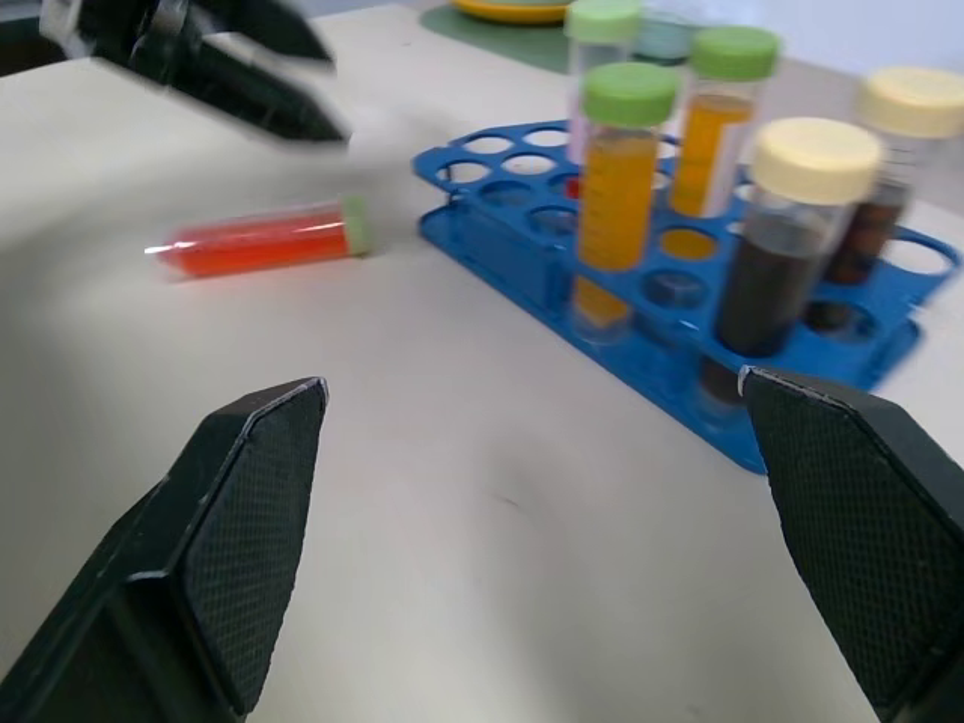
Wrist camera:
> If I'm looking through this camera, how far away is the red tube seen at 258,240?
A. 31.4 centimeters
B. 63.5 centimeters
A. 31.4 centimeters
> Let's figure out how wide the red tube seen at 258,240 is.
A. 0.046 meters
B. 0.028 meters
B. 0.028 meters
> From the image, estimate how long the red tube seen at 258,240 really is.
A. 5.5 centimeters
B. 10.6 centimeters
B. 10.6 centimeters
